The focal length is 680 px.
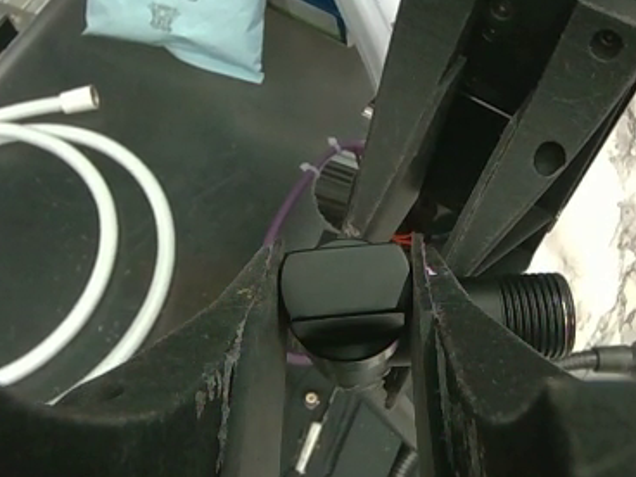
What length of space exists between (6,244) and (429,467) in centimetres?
57.6

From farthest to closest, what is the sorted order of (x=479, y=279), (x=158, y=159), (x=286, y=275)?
(x=158, y=159) → (x=479, y=279) → (x=286, y=275)

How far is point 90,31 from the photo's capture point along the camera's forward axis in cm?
67.9

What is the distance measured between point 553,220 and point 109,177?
48.3cm

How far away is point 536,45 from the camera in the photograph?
0.601ft

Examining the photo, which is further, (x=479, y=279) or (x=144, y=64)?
(x=144, y=64)

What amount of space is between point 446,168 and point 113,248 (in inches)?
16.49

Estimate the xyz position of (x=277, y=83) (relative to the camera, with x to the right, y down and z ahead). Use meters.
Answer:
(-0.039, -0.150, 0.655)

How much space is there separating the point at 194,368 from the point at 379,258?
1.92 inches

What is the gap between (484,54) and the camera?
0.194m

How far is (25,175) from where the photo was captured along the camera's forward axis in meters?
0.628

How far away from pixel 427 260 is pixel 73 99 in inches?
22.87

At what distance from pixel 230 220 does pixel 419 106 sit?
0.425m

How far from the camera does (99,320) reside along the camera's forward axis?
56.5 cm

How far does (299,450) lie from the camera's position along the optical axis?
51.4 cm

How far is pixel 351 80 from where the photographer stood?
0.651 m

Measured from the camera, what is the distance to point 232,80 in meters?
0.659

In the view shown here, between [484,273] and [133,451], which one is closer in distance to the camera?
[133,451]

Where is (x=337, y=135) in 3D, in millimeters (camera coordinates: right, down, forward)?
(19, -96, 625)

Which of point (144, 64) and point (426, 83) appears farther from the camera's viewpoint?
point (144, 64)

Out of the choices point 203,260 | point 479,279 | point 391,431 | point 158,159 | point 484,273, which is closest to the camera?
point 479,279

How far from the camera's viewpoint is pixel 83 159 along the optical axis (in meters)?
0.618

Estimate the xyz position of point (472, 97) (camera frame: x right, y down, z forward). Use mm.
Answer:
(48, -44, 206)
